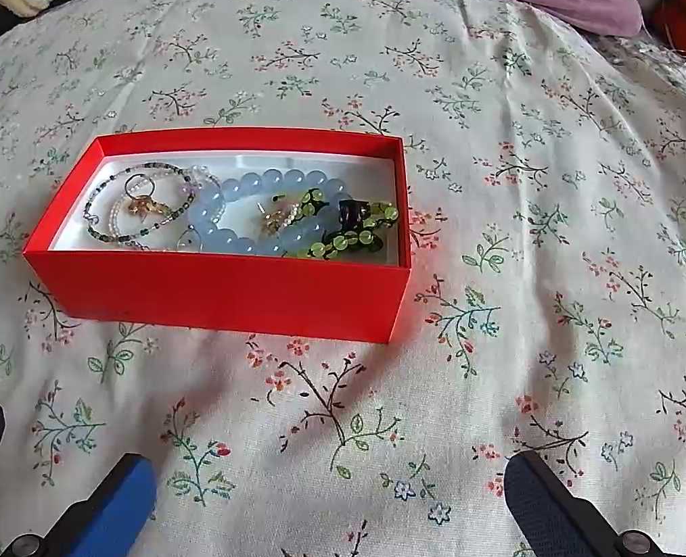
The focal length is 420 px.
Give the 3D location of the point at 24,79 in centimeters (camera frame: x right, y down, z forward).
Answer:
(-39.0, -27.0, 36.6)

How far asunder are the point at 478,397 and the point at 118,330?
0.623ft

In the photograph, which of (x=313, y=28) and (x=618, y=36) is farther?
(x=618, y=36)

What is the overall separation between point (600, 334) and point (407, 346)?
116 millimetres

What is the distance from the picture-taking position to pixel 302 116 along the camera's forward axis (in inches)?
11.83

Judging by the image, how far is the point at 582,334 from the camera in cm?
20.3

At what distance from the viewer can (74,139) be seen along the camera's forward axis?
11.53 inches

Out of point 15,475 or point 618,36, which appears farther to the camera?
point 618,36

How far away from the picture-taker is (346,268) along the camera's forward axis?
0.525 ft

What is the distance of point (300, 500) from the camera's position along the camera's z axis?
0.511 ft

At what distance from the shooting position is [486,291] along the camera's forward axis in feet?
0.723

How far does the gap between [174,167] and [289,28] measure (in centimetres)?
24.1

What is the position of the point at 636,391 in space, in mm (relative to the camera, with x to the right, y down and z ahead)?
(164, 56, 183)

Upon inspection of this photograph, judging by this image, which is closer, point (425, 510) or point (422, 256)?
point (425, 510)

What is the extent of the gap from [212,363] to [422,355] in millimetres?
102

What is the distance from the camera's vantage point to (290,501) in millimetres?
156

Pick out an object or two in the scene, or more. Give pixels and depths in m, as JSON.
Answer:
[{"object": "flowery bedspread", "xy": [533, 334], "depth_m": 0.210}, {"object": "red box", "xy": [222, 291], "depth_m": 0.175}]

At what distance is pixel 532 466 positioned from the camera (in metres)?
0.089
